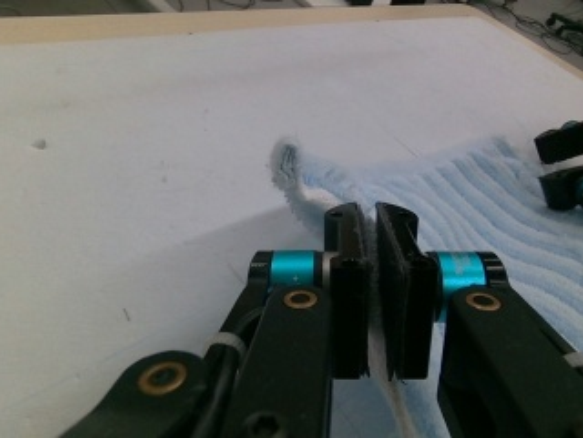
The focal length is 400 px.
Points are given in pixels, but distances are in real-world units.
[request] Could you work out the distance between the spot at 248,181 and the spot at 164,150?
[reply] 46 millimetres
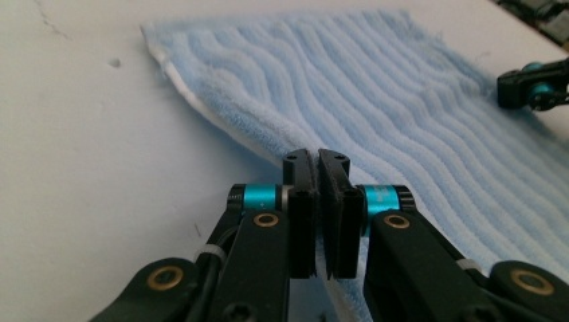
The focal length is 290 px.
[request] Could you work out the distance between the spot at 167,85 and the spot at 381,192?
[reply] 123 millimetres
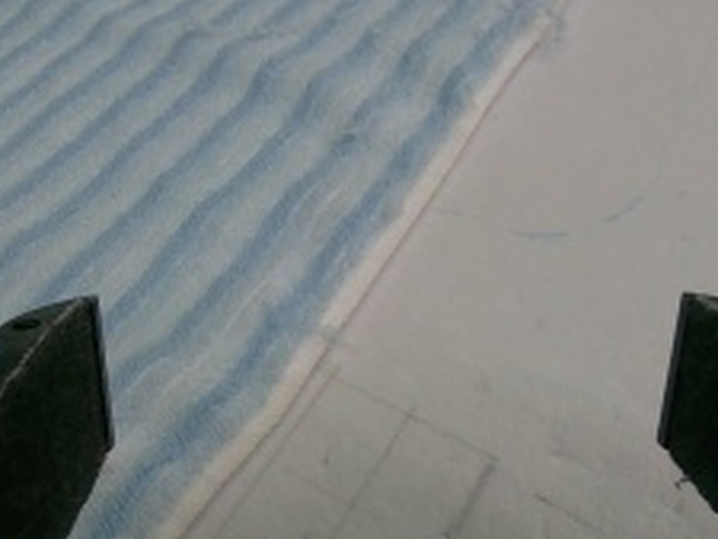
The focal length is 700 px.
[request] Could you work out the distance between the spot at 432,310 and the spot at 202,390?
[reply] 57 millimetres
